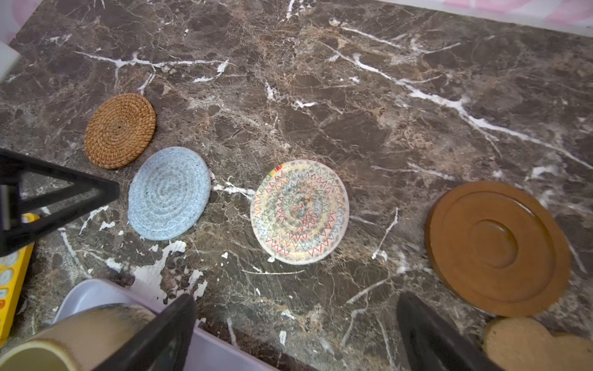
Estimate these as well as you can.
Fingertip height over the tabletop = 12.3 centimetres
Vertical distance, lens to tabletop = 22.6 centimetres
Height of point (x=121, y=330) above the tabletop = 6.1 centimetres
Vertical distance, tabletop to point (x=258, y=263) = 0.0 centimetres
